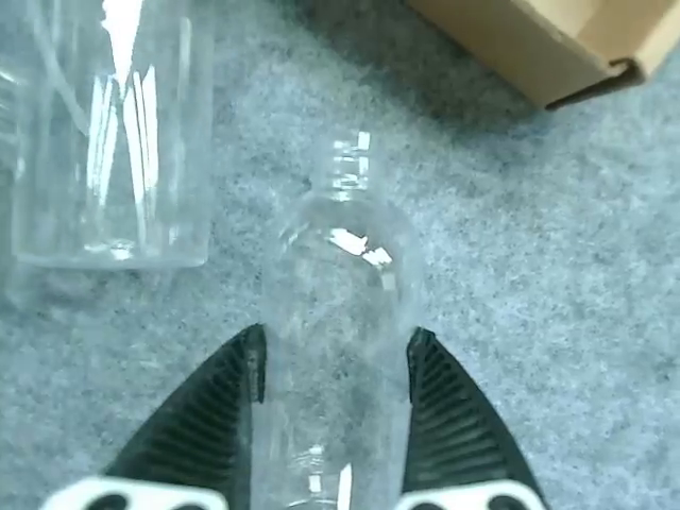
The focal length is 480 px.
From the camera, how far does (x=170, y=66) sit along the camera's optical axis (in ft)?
0.406

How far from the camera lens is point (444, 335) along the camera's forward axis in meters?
0.135

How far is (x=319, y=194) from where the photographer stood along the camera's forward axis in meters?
0.125

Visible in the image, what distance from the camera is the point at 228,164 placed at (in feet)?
0.413

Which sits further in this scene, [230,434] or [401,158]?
[401,158]

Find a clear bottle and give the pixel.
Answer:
(338, 266)

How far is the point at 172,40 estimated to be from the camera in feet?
0.402

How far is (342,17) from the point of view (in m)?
0.121

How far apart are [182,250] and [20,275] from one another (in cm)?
4.4

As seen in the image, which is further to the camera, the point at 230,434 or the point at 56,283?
the point at 56,283

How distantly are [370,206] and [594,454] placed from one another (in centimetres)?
10.0

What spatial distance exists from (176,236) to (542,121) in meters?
0.102

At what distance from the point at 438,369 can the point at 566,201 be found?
2.34 inches

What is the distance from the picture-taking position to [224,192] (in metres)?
0.127

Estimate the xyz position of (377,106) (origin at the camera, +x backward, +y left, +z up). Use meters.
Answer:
(-0.124, -0.007, 0.039)

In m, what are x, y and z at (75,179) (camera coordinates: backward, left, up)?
(-0.128, 0.073, 0.020)

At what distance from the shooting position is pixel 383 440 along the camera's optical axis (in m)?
0.130
